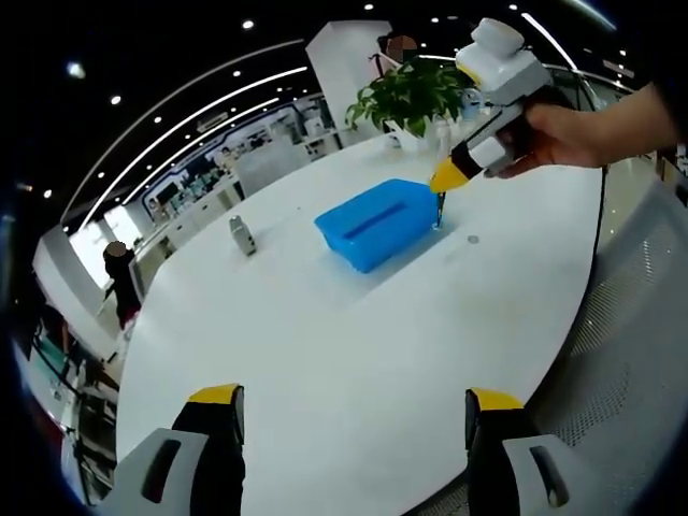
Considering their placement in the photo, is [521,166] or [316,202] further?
[316,202]

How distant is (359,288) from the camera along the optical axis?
28.5cm

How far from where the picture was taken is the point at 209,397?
0.078 metres

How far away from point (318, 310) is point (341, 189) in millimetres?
395

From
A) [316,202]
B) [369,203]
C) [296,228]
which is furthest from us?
[316,202]

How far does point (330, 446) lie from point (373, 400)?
0.058 m

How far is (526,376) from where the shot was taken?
0.465ft

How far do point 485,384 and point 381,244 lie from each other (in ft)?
0.649

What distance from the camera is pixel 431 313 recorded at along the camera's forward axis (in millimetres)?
225

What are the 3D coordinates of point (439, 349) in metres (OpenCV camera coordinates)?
(0.077, 0.067, 0.194)

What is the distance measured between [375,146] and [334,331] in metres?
0.890

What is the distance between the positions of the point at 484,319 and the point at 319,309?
19.1cm

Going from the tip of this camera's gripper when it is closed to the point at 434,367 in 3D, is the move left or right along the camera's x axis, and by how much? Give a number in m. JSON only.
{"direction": "right", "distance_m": 0.066}

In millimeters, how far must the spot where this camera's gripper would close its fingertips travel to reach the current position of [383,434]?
82

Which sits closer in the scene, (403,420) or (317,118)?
(403,420)

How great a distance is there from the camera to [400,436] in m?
0.148

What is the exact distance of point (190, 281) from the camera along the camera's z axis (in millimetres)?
498

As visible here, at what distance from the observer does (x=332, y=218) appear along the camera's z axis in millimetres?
350

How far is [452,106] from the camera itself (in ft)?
1.685

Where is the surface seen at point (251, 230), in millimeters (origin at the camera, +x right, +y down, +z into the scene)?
(-296, -133, 577)

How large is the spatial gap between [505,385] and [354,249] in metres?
0.216

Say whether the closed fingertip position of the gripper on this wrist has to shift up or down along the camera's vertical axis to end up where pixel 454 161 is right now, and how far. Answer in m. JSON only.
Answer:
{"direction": "up", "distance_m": 0.165}

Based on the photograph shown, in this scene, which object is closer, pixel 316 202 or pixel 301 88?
pixel 316 202

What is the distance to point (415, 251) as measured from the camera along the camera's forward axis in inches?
11.90

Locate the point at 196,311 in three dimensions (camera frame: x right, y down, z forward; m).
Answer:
(-0.329, 0.068, 0.378)

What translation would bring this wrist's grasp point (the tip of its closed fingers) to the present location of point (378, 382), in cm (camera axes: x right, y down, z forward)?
(1.7, 3.6, 7.5)

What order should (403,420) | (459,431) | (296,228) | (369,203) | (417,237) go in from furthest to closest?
(296,228)
(369,203)
(417,237)
(403,420)
(459,431)
